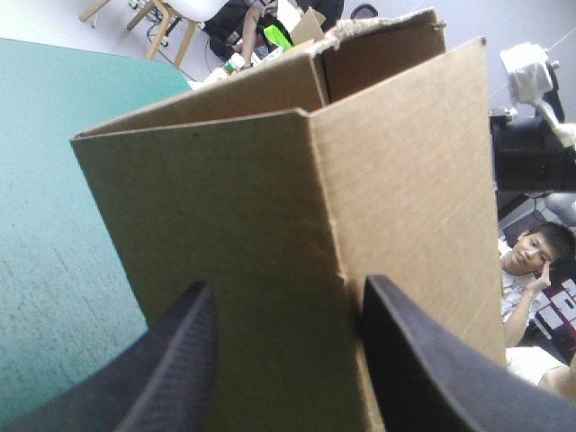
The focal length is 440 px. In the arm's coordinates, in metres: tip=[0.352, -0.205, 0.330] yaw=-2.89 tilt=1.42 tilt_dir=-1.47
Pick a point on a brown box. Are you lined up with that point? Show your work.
Brown box: pixel (270, 180)
Where the gripper would land if it went straight down: (290, 310)
Error right in the image ≈ -0.026 m
Error up in the image ≈ 0.015 m
Image right, in the arm's axes = (cos(yaw), sin(yaw)) = (cos(-2.89), sin(-2.89)) = (-0.969, -0.249)
Image up, in the arm's axes = (-sin(yaw), cos(yaw)) = (0.249, -0.969)
Move = error right × image right + error up × image up = -0.026 × (-0.969, -0.249) + 0.015 × (0.249, -0.969) = (0.029, -0.008) m
Goal = tip + move = (0.352, -0.205) + (0.029, -0.008) = (0.381, -0.213) m
Length of the move = √(0.029² + (-0.008)²) = 0.030 m
Lined up (within 0.02 m)? 0.030 ≥ 0.02, so no
